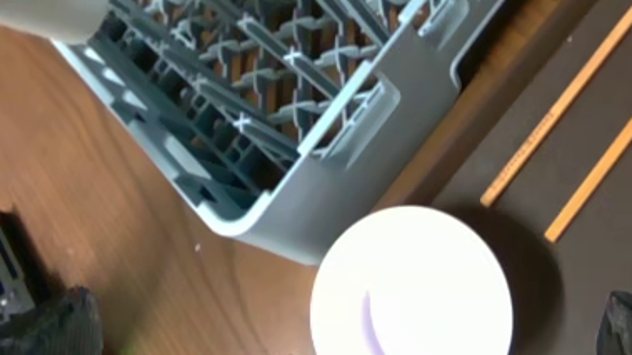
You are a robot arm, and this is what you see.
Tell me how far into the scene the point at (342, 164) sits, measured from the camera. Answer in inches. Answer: The camera is 13 in from the point at (342, 164).
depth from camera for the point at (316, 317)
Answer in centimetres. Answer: Maybe 34 cm.
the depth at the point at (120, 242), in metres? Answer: Roughly 0.50 m from the viewpoint.
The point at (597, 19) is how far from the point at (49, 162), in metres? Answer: 0.53 m or so.
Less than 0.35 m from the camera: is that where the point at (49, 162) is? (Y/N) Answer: N
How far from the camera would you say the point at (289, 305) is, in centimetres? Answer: 40 cm.
